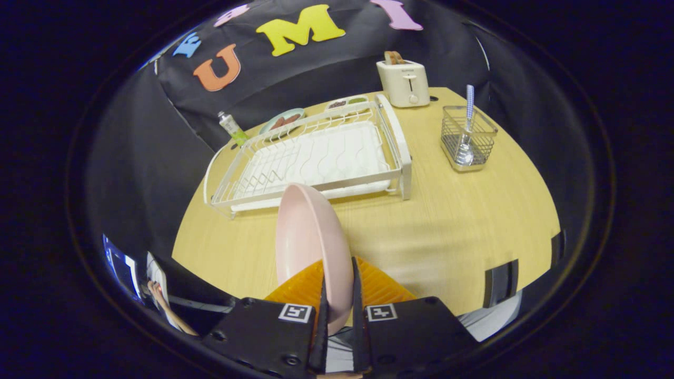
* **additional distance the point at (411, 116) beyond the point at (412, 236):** 0.177 meters
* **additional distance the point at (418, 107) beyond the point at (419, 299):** 0.361 meters
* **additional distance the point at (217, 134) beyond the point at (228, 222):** 0.419 meters
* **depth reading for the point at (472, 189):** 0.240 meters
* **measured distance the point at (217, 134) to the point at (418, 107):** 1.099 meters
